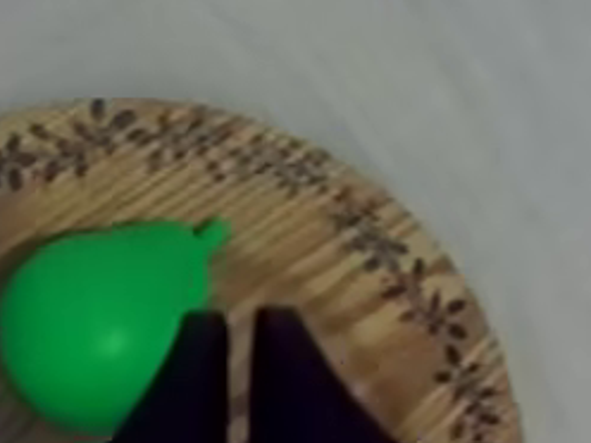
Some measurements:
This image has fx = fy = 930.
The surface at 115,151 — depth?
(A) 16.2 cm
(B) 35.2 cm
(C) 23.9 cm
Answer: (B) 35.2 cm
Quick one: the pear near 96,322 or the wooden board near 392,301, which is farther out from the camera?
(A) the wooden board
(B) the pear
Answer: (A) the wooden board
Measure the pear near 96,322 to the wooden board near 392,301, straight line.
(A) 13.8 cm
(B) 22.9 cm
Answer: (A) 13.8 cm
Report the depth value at the surface at 330,146.
(A) 8.9 cm
(B) 82.4 cm
(C) 18.6 cm
(D) 39.2 cm
Answer: (D) 39.2 cm
